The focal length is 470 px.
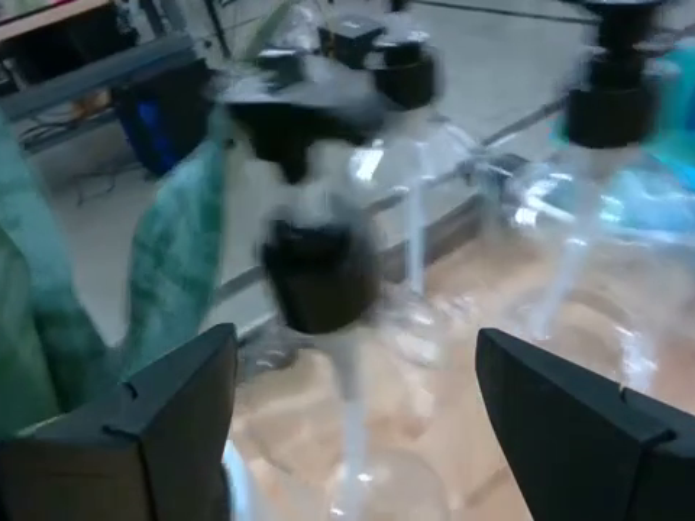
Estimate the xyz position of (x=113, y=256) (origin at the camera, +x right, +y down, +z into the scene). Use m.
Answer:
(-1.018, -0.016, 1.973)

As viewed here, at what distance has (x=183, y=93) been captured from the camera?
2259 mm

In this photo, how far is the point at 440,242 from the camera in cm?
35.0

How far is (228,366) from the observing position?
0.095 meters

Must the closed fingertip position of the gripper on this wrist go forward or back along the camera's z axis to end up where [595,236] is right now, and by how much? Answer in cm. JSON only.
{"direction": "forward", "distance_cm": 7.3}

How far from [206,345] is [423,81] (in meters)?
0.147

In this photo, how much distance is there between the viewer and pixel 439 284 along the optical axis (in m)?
0.334

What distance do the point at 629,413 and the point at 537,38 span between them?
316.5 cm

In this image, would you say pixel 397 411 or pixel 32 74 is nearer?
pixel 397 411

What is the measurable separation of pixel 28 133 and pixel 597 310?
288.7cm

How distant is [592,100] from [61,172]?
10.495 feet

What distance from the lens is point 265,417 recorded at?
27.9 cm

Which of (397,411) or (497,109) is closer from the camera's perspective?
(397,411)

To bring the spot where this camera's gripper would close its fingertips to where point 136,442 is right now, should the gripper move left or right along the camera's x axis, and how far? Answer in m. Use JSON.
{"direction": "left", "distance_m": 0.030}

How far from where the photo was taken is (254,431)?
0.896 ft

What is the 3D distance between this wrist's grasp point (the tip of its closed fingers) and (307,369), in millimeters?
199

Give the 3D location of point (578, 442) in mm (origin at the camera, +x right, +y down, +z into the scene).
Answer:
(35, 28, 73)

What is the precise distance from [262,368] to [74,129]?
2615 mm

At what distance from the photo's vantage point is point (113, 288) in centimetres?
180.3

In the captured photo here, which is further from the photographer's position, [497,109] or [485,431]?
[497,109]

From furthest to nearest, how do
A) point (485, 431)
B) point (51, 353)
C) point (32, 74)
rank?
point (32, 74) → point (485, 431) → point (51, 353)

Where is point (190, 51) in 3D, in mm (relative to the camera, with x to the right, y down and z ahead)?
(-783, -1040, 2281)

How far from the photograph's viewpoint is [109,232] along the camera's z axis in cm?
212.6

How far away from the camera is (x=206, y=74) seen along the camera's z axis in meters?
2.290

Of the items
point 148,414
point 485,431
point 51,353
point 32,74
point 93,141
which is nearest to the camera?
point 148,414

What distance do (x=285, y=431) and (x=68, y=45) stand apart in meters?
2.554

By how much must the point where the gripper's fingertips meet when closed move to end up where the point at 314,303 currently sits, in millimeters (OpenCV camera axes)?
(-12, -8, 16)
